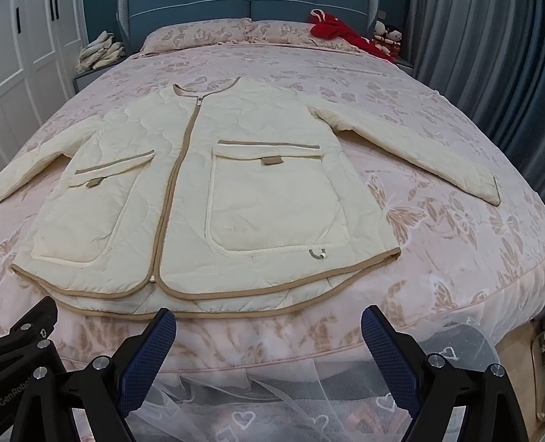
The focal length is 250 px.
Operator: Depth of the point at x=390, y=211 from the viewer? Roughly is fine. Use a full sentence.
Robot: The distance from the camera to the point at x=390, y=211 is 0.32 metres.
Operator: Depth to the point at x=154, y=314, please. Roughly is fine. Use a full sentence.
Robot: The point at x=154, y=314 appears at a camera distance of 0.21 metres.
Operator: If you stretched a string from the point at x=336, y=360 straight to the point at x=438, y=78, how long would it be? Roughly is fine. Use a full sentence.
Robot: The real-world distance between the point at x=336, y=360 and the point at x=438, y=78 is approximately 2.03 metres.
Operator: In terms of distance from the camera, does the point at x=336, y=360 exceed the point at x=453, y=136?
Robot: No.
Operator: Identify the one closer to the camera: the point at x=85, y=98 or the point at x=438, y=78. Use a full sentence.
Robot: Weighing the point at x=85, y=98 against the point at x=438, y=78 for camera distance, the nearer is the point at x=85, y=98.
